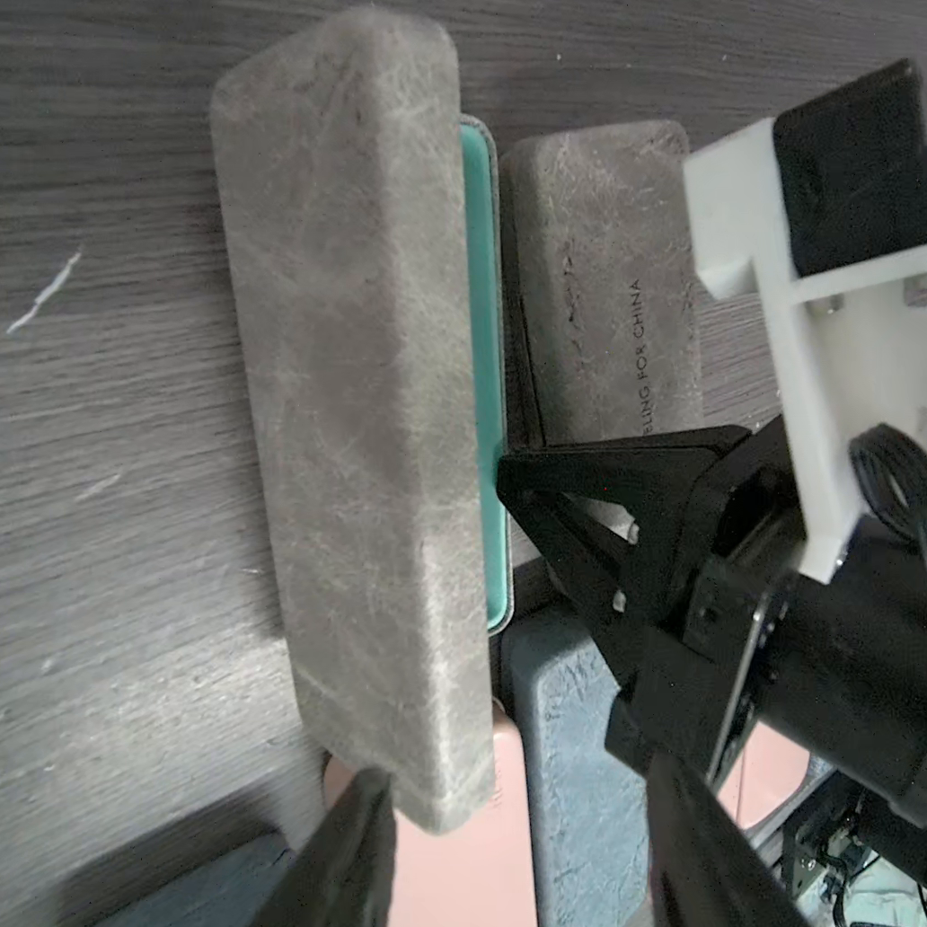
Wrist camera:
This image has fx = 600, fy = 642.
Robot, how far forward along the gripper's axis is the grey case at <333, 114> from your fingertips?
6.7 cm
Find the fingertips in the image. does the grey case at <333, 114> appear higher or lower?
Higher
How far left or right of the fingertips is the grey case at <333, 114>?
Left 3.3 cm
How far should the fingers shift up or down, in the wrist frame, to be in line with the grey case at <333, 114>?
Up 9.2 cm
